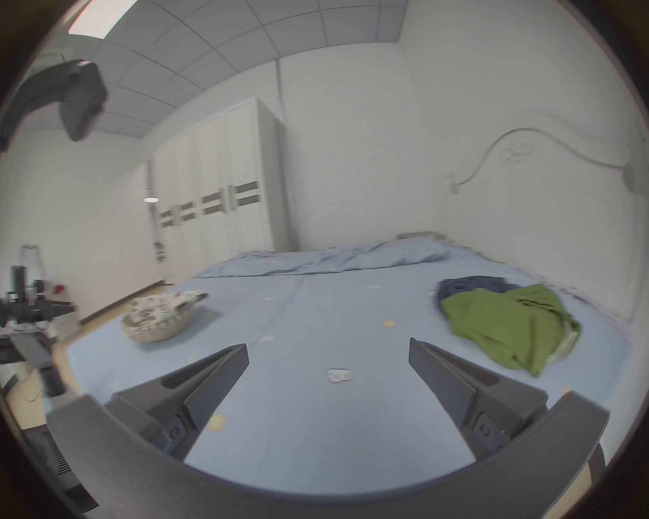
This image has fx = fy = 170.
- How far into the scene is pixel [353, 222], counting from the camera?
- 1.89 meters
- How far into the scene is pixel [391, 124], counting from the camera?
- 1.52 meters
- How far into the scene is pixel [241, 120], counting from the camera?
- 1.26 meters
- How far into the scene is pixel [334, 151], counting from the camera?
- 1.70 meters
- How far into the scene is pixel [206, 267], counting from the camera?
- 1.73 meters
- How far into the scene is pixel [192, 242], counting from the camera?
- 1.67 meters
